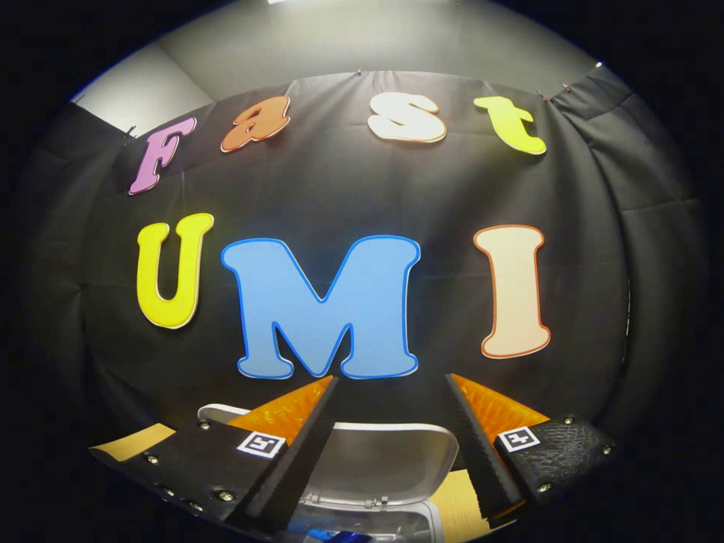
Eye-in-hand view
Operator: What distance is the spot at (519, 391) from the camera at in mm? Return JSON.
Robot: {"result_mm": 377}
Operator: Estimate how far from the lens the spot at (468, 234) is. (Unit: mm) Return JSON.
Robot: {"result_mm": 418}
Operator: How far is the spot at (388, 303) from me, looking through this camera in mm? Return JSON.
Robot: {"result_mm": 400}
